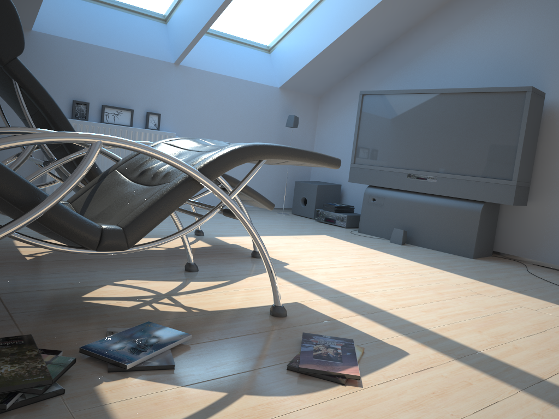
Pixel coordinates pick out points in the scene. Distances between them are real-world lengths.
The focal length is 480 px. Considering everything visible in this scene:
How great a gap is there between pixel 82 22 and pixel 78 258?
2.80 meters

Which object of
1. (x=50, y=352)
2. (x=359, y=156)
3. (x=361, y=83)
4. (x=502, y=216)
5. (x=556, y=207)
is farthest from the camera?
(x=361, y=83)

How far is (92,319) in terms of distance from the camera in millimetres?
1769

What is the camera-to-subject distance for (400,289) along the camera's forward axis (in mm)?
2750

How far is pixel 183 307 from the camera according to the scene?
6.62 feet

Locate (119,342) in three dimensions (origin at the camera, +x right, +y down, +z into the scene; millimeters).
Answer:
(-504, 418, 1523)

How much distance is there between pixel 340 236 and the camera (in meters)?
4.55

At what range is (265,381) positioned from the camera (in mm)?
1436

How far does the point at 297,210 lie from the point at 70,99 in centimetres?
276

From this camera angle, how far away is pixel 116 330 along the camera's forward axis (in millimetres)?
1650

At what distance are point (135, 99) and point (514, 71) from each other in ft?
11.6

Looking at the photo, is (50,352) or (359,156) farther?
(359,156)

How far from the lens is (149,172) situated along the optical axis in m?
2.02

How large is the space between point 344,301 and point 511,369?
82cm

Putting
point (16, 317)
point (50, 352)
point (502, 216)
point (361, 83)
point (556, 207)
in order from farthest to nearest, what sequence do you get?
point (361, 83)
point (502, 216)
point (556, 207)
point (16, 317)
point (50, 352)

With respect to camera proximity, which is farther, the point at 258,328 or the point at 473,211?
the point at 473,211

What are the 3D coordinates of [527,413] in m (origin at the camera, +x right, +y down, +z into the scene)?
(0.73, 0.60, 1.42)

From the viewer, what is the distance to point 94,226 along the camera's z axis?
156 cm

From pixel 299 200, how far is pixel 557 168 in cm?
275

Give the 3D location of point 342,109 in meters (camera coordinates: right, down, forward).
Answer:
(0.77, -1.23, 5.96)

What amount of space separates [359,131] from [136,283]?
3.34 meters

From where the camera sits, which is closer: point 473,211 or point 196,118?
point 473,211

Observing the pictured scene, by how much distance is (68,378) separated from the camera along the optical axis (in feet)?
4.34
